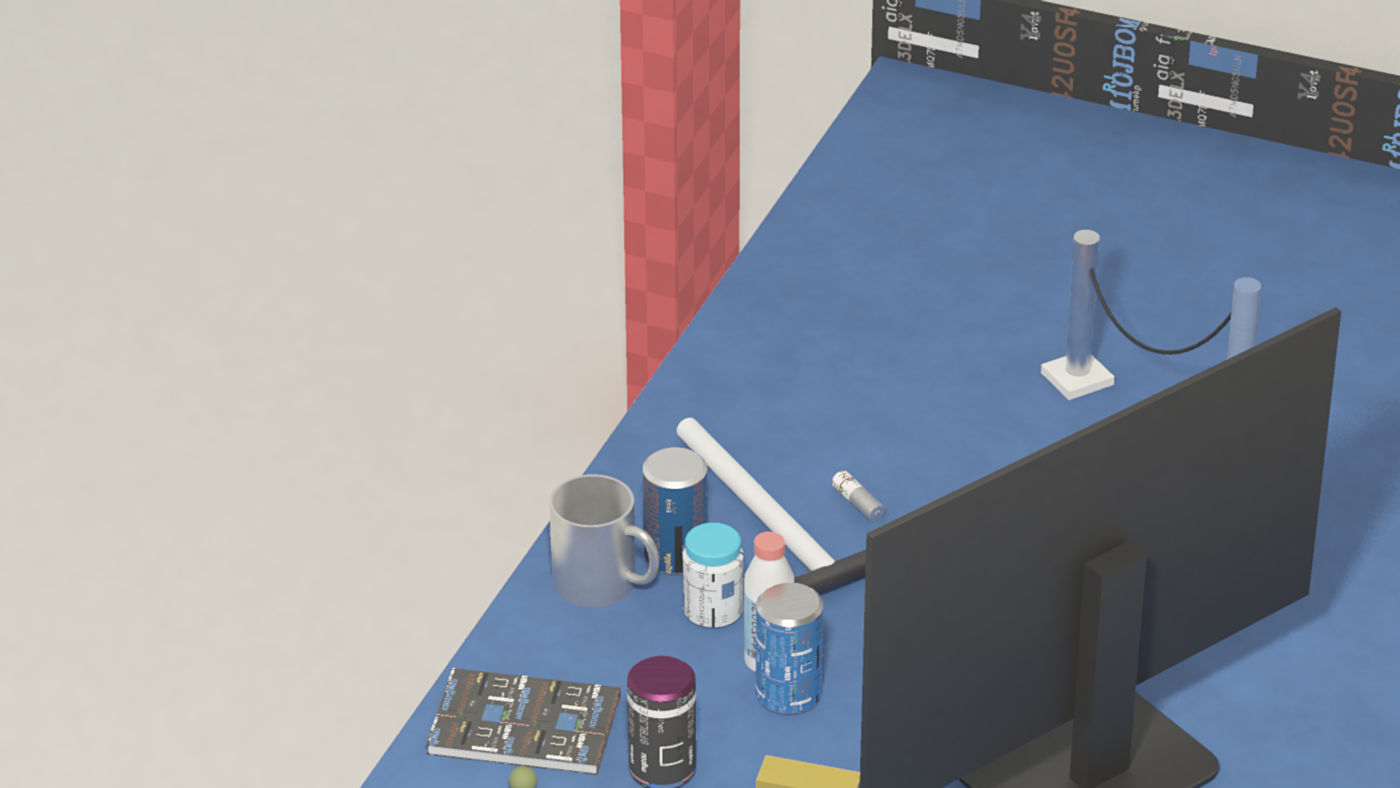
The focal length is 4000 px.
Question: Quick one: depth of point (1361,386), in metres? A rough figure will do. Digits only.
Answer: 4.4

Question: Which is the more faraway one, point (69,606) or the can at (673,503)?
Answer: point (69,606)

Question: How far back from point (857,562) is point (341,657) along the optical axis, in metres? A rough figure will do. Digits only.
Answer: 1.2

Question: Any idea how far the jar at (713,575) is from the can at (673,503), in metres? A rough figure will do. Digits only.
Answer: 0.1

Question: how far point (991,716) from point (413,694)
(in metres) A rough figure will do. Digits only.
Answer: 1.6

Question: How much distance separates the camera from the mug at (596,541), in metres? A rough figure will do. Digits only.
Answer: 4.1

Question: Less than 10 metres from the camera: is that where point (413,694) is?
Answer: yes

Question: Camera distance of the jar at (713,575), in metres? A rough figure will do. Digits only.
Answer: 4.0

